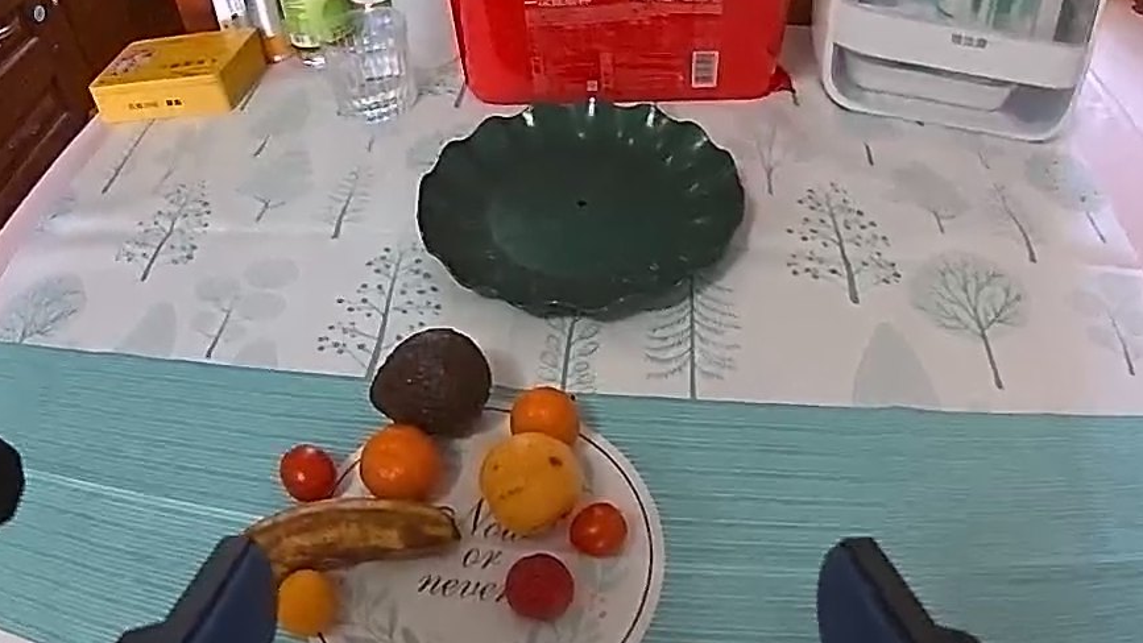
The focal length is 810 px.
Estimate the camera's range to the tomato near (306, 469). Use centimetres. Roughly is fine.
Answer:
44 cm
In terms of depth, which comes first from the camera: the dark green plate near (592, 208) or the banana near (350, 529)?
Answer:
The banana
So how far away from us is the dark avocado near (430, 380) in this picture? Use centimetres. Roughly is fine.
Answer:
45 cm
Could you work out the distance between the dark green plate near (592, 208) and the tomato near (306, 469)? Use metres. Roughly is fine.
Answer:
0.29 m
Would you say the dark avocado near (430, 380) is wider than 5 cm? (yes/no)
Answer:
Yes
